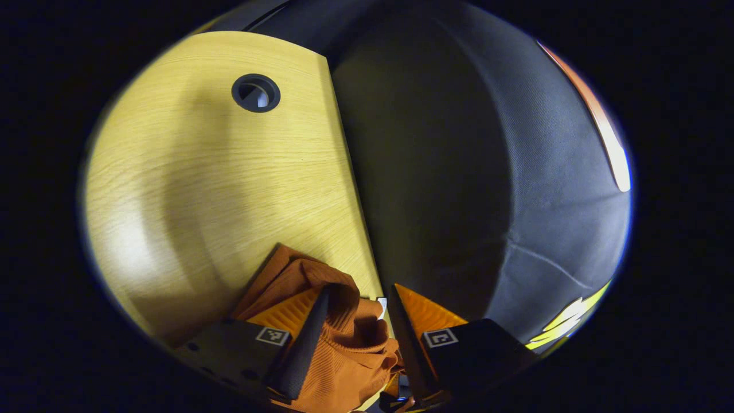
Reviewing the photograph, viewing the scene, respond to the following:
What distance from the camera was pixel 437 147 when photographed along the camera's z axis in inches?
6.67

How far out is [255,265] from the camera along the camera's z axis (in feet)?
0.487

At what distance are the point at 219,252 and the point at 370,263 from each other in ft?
0.818

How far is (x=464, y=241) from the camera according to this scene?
0.187m

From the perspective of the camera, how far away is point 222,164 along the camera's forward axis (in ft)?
0.408

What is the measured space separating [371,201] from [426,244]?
103mm

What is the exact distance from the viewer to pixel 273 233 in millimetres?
176

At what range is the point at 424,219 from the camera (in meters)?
0.213

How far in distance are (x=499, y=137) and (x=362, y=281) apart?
304mm

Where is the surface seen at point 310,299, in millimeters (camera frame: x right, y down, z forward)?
(-36, 68, 108)

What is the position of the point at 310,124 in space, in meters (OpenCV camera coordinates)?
(-0.074, -0.134, 0.220)

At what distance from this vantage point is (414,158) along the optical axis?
0.633ft

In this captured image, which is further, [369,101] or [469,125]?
[369,101]

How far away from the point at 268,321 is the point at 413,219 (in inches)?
7.81

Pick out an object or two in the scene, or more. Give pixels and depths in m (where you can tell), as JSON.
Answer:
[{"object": "orange ribbed garment", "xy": [350, 350]}, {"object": "black cloth wall", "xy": [487, 172], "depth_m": 0.146}, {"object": "light wooden table", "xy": [229, 172], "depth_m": 0.131}]

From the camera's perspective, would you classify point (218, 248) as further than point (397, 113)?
No

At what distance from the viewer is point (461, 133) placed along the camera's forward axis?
0.480 ft

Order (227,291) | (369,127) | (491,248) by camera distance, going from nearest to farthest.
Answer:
(227,291) < (491,248) < (369,127)
